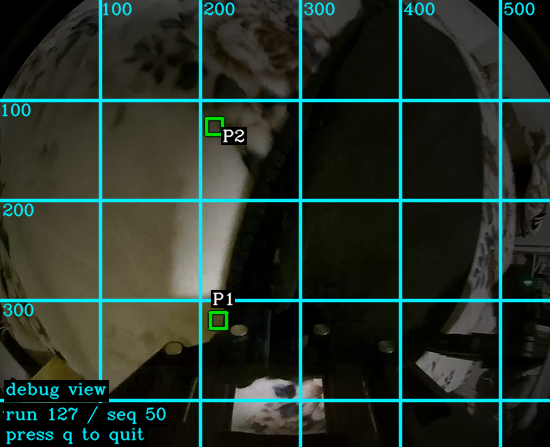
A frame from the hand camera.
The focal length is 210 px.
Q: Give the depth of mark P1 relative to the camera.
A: Around 9.6 cm
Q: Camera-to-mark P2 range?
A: Around 8.9 cm
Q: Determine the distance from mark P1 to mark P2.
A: Around 9.5 cm
